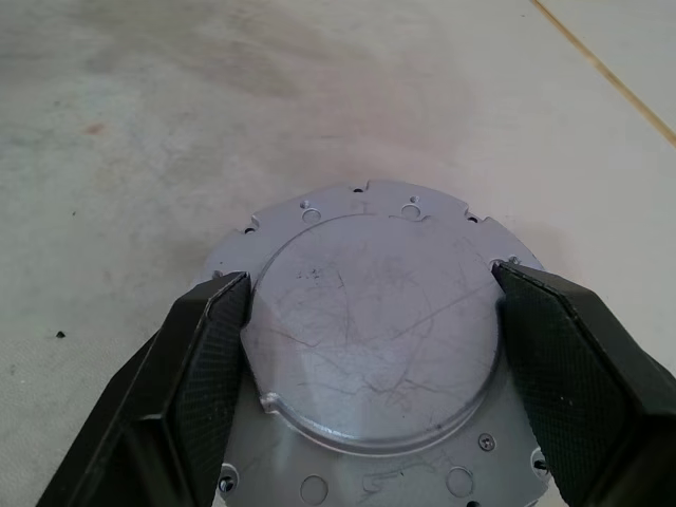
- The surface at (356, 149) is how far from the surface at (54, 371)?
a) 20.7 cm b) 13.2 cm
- b
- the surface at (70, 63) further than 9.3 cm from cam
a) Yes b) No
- a
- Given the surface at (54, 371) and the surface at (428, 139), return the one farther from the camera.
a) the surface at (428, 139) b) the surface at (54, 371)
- a
